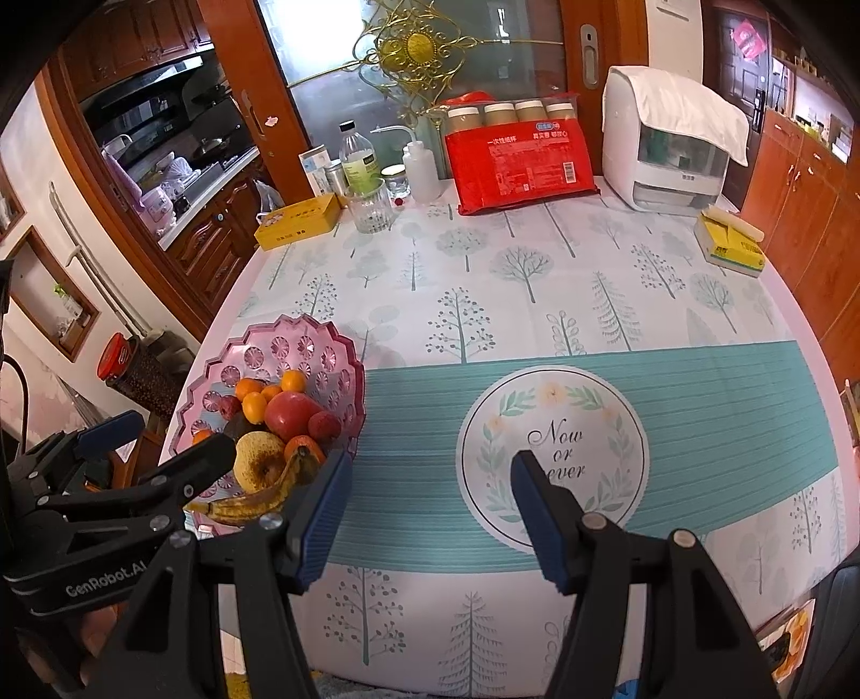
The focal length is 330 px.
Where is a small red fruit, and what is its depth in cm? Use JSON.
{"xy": [323, 426], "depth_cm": 30.0}
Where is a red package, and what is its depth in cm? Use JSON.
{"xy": [503, 166], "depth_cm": 47.9}
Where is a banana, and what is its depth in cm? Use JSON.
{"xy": [237, 511], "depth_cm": 23.7}
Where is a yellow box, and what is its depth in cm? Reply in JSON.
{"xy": [312, 216], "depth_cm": 58.4}
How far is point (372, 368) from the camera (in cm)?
40.0
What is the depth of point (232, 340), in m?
0.38
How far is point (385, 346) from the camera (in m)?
0.41
